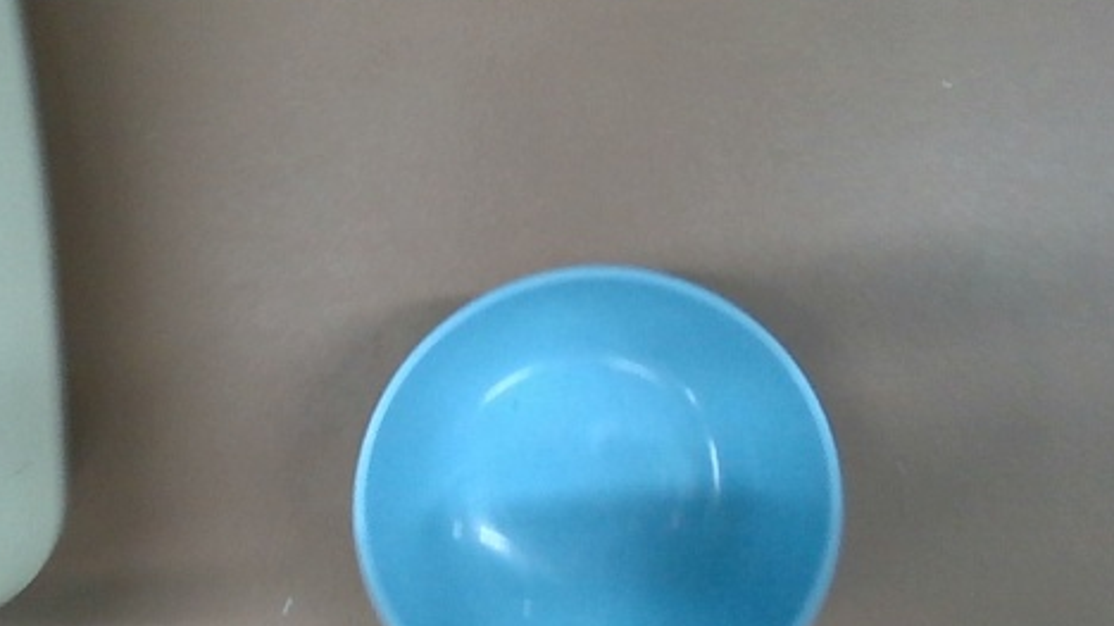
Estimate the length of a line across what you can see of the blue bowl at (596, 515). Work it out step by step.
Physical span ≈ 13.9 cm
Edge pixels: (379, 614), (815, 396)
Apparent span = √((815 - 379)² + (614 - 396)²) = 487 px
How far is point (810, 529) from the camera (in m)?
0.269
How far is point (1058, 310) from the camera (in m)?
0.300
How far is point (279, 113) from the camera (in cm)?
30.0
